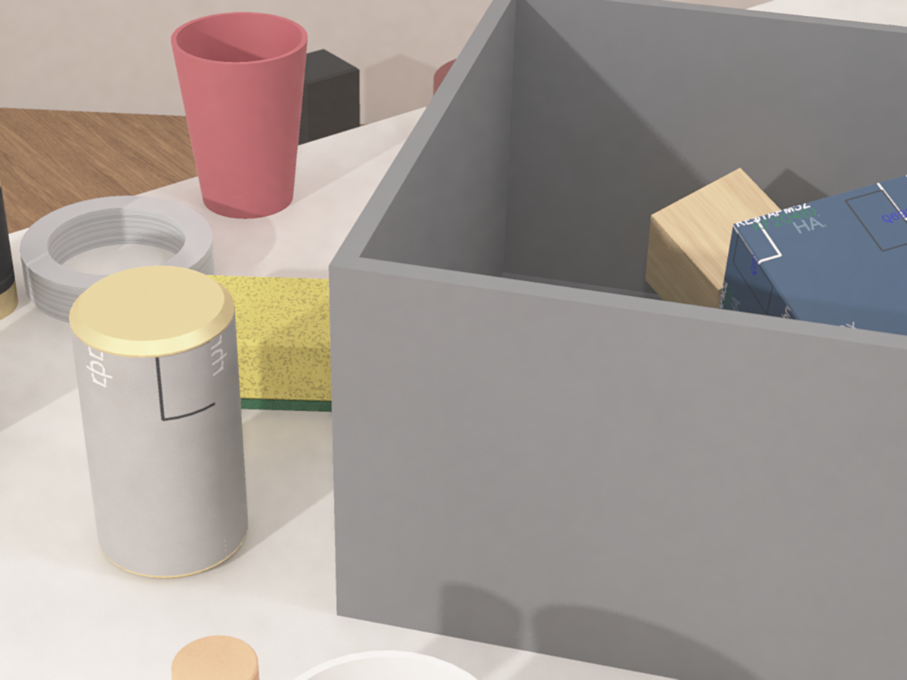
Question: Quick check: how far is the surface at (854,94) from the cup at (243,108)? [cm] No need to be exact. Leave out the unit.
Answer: 34

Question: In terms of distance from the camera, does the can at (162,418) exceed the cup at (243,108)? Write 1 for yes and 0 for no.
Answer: 0

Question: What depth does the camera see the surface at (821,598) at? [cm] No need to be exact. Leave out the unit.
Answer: 59

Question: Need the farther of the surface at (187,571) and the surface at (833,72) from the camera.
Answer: surface at (833,72)

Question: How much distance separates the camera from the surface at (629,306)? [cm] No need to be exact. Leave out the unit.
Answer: 55

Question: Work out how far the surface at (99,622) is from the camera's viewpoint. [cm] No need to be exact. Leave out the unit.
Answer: 65

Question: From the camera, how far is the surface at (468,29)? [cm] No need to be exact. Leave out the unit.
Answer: 311

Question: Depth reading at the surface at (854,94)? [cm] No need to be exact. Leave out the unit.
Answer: 79

